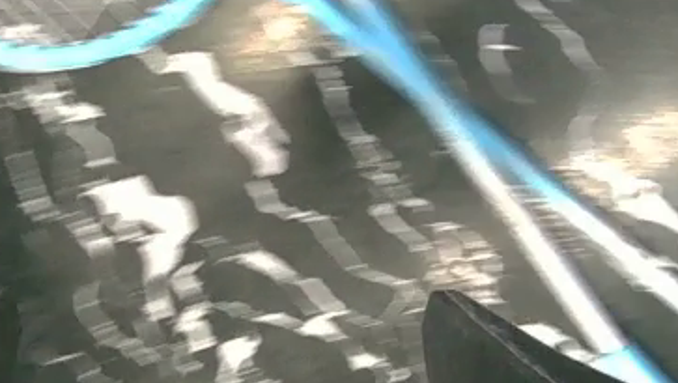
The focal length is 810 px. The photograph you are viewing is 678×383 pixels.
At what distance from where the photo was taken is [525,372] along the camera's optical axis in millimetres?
106

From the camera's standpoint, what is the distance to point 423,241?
286 mm

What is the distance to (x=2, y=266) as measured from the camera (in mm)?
309

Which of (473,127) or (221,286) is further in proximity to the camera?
(221,286)

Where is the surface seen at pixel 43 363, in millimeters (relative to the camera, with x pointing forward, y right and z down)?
(320, -122, 71)

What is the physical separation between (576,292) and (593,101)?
65mm

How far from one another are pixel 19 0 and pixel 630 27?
20.2 cm

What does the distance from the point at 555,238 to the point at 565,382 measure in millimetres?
181

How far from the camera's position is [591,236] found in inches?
11.00

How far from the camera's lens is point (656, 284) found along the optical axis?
0.28m

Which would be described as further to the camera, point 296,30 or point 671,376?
point 671,376

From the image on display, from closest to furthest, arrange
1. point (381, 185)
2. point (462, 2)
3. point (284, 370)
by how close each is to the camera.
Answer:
point (462, 2) < point (381, 185) < point (284, 370)

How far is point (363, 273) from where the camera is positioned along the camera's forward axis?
0.29 metres

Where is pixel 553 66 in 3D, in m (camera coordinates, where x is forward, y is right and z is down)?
(0.265, 0.066, -0.039)

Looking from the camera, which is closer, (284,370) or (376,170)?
(376,170)

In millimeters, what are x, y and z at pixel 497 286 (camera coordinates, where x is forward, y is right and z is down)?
(288, 53, 33)

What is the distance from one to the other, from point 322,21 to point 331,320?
0.11 metres

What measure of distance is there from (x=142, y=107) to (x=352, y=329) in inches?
4.37

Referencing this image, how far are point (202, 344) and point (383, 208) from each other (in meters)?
0.09

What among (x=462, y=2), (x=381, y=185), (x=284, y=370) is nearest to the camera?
(x=462, y=2)

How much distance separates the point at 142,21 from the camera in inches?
10.78

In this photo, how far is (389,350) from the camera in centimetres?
30.0

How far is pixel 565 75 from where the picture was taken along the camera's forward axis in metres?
0.27
